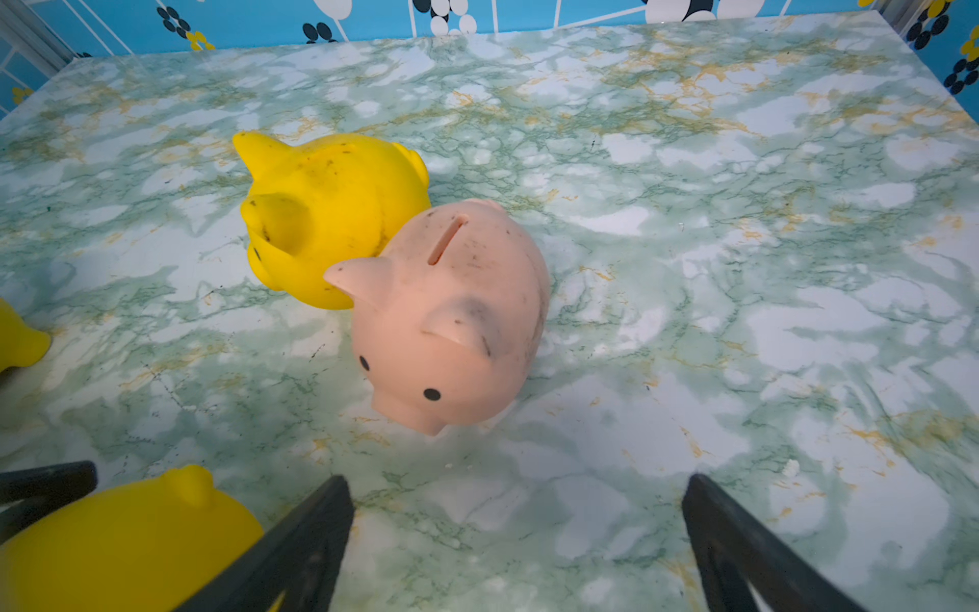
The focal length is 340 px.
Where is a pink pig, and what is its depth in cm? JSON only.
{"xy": [450, 296], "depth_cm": 14.6}
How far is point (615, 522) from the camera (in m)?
0.19
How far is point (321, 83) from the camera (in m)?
0.43
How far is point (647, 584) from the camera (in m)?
0.17
